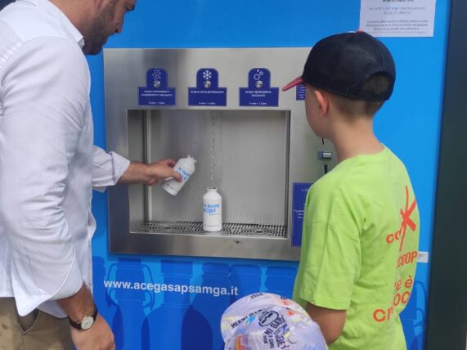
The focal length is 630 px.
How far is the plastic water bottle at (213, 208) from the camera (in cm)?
225.6
